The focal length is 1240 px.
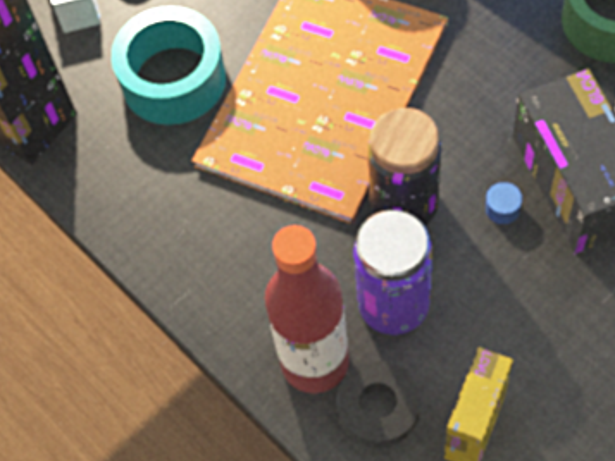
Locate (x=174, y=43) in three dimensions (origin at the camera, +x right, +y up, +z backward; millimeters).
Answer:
(-132, 186, -1241)

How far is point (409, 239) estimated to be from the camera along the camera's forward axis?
0.993 meters

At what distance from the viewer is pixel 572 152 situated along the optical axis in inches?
42.40

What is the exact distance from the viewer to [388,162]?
3.384 feet

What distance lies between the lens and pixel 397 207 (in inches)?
42.86

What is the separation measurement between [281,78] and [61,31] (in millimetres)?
239

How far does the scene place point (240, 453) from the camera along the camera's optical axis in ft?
5.575

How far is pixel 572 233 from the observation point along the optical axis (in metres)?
1.099

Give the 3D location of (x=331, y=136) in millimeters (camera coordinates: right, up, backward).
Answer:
(23, 88, -1173)

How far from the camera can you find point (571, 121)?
1.091m

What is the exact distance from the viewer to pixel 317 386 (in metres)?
1.058

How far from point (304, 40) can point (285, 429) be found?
393mm
